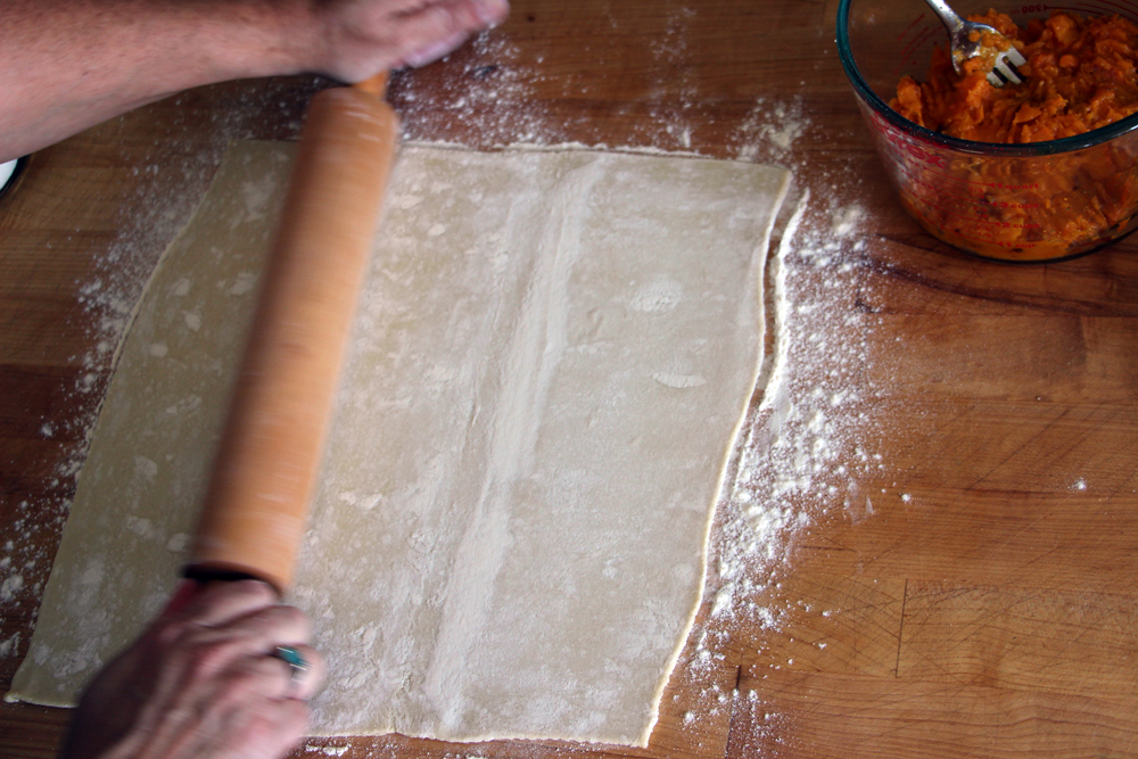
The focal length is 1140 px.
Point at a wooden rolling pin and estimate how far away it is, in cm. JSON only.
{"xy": [298, 343], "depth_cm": 54.4}
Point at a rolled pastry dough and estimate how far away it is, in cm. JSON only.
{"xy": [458, 438], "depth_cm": 58.5}
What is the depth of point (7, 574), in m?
0.608
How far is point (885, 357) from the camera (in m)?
0.581
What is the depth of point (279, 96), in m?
0.698
